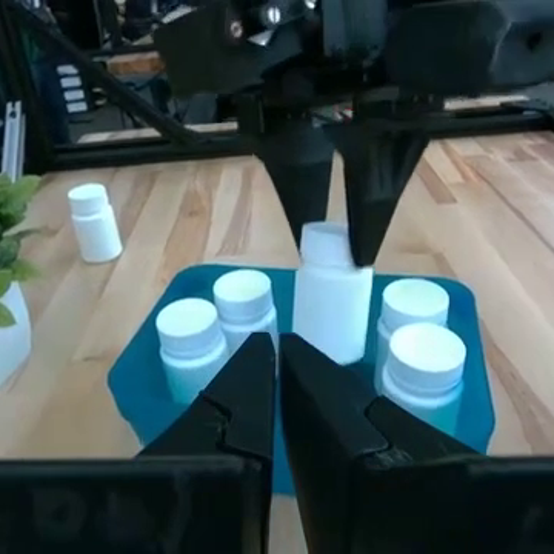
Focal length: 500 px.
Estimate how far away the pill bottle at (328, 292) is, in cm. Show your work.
True span ≈ 3.8 cm
Edges: (296, 289), (369, 296)
Span in the image = √((369 - 296)² + (296 - 289)²) = 73 px
Distance = focal length · true span / span in the image = 500 · 3.8 / 73 = 26.0 cm
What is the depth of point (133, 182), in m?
0.68
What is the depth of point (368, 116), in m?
0.21
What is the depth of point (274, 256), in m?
0.47
